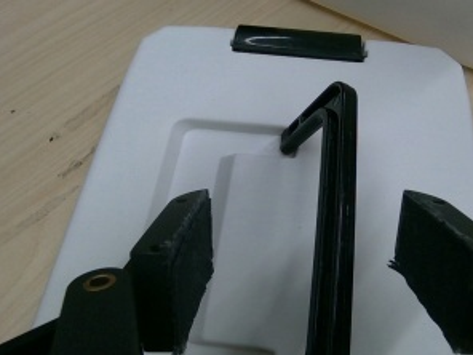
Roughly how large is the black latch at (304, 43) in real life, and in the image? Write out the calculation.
Physical span ≈ 6.8 cm
Edge pixels: (234, 37), (363, 48)
Span in pixels = √((363 − 234)² + (48 − 37)²) = 129 px
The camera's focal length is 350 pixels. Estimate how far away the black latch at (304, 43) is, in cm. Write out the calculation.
Distance = focal length × physical span / span in pixels = 350 × 6.8 / 129 = 18.4 cm
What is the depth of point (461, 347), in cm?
7.4
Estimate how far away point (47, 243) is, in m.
0.171
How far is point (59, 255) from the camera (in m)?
0.142
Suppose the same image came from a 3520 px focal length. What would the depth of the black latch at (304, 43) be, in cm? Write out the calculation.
Distance = focal length × physical span / span in pixels = 3520 × 6.8 / 129 = 185.6 cm
